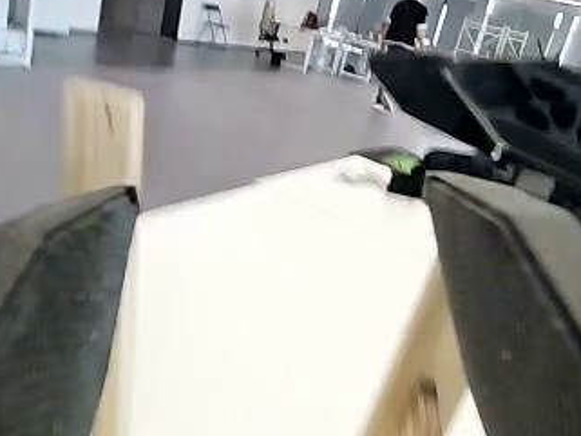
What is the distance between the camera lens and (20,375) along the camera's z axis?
6.0 cm

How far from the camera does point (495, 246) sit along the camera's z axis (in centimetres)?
7.3

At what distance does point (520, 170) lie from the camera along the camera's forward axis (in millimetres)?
211

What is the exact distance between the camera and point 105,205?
8.5cm

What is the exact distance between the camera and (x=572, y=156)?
207mm

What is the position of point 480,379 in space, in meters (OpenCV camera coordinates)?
(0.026, 0.022, 0.080)

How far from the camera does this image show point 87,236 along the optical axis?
0.078 meters

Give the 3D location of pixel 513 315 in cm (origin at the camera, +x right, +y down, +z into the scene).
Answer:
(2.7, 1.2, 7.0)

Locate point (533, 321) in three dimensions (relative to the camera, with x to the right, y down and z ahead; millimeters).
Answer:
(27, 11, 66)

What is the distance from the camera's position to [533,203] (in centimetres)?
7.8

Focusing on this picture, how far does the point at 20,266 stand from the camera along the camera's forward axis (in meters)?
0.063

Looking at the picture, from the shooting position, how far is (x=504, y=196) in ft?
0.263
